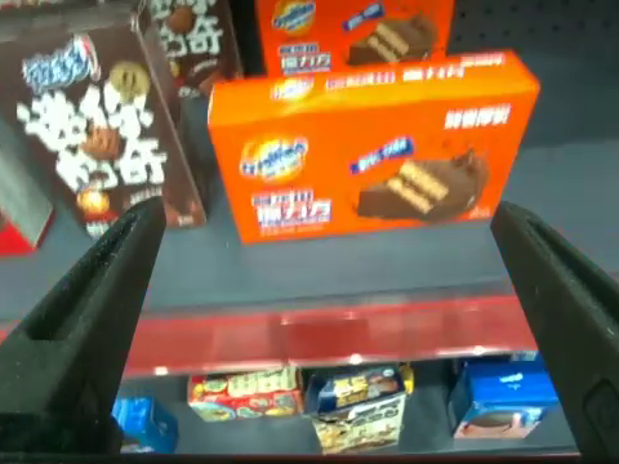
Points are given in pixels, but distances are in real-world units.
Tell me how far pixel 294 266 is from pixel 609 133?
11.09 inches

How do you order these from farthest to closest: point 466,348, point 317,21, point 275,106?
point 317,21
point 466,348
point 275,106

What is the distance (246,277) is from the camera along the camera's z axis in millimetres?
281

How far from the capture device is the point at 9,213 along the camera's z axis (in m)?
0.286

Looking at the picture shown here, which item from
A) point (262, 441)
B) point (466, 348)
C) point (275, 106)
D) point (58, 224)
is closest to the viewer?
point (275, 106)

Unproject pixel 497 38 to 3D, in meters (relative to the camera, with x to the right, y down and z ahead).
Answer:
(0.193, -0.200, 0.444)

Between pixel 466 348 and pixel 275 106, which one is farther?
pixel 466 348

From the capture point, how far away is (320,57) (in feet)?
1.349

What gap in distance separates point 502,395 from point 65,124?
516mm

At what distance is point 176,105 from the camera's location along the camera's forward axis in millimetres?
257

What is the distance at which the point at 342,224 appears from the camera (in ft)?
0.954

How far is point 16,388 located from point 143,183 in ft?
0.741

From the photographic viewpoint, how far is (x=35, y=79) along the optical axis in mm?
218

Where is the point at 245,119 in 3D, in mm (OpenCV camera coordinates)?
(-33, -59, 222)

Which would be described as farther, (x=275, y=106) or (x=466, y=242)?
(x=466, y=242)

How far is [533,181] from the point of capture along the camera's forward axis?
32.1 cm

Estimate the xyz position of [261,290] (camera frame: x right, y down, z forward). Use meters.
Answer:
(-0.031, 0.038, 0.274)

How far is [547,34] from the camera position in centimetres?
44.4

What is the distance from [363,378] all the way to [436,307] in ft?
0.886

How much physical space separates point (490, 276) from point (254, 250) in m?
0.154

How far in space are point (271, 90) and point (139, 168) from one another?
0.100 metres

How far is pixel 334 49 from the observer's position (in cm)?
40.6
